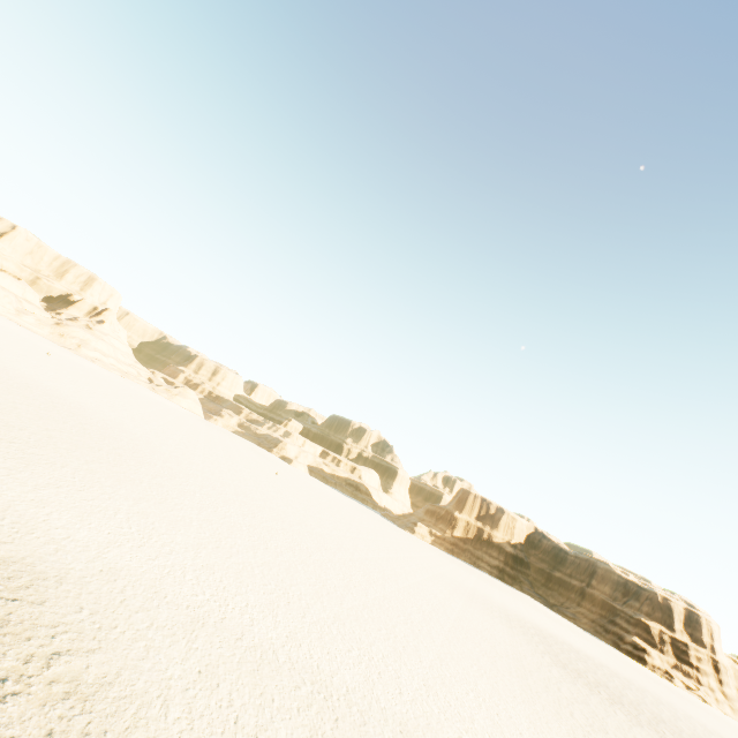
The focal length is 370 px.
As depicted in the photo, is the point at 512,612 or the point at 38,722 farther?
the point at 512,612

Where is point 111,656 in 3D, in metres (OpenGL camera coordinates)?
(-4.63, -5.17, -6.63)

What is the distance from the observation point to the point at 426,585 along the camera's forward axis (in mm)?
30578

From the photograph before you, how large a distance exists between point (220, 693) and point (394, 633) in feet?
34.1

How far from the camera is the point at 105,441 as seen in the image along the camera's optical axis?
70.7 feet

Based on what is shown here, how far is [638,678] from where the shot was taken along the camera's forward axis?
44156mm

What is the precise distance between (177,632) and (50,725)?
341cm

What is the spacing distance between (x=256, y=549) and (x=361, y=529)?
30136 mm

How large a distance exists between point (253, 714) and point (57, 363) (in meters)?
55.4

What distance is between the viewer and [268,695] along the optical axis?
777cm

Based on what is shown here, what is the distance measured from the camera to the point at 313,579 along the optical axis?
16.8 meters

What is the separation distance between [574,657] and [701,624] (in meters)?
54.0

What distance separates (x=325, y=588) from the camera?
1642 centimetres

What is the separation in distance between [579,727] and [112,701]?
64.9ft

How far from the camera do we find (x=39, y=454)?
46.5 feet

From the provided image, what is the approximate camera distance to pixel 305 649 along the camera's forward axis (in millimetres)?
10375

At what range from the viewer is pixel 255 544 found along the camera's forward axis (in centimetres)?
1728

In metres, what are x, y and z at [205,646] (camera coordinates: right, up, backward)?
(-3.66, -6.22, -8.27)

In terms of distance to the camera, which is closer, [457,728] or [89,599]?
[89,599]

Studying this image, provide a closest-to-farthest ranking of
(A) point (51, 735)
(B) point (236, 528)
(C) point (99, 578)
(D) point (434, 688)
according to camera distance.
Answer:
(A) point (51, 735)
(C) point (99, 578)
(D) point (434, 688)
(B) point (236, 528)

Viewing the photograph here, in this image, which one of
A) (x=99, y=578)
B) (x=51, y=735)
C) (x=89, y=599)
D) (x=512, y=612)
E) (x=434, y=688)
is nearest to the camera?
(x=51, y=735)

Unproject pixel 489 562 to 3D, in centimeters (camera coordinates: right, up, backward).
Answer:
(2545, -4080, -7794)

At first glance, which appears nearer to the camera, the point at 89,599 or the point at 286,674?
the point at 89,599
